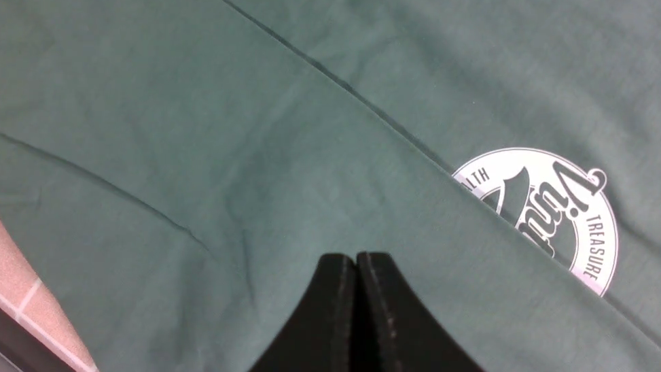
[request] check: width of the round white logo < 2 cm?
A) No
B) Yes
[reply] A)
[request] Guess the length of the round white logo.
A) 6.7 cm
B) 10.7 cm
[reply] A)
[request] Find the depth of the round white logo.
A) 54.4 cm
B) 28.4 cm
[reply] B)
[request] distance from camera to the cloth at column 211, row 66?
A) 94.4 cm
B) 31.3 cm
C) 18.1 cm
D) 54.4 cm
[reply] B)
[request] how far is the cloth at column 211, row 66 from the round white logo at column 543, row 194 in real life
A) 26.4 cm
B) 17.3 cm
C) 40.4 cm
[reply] B)
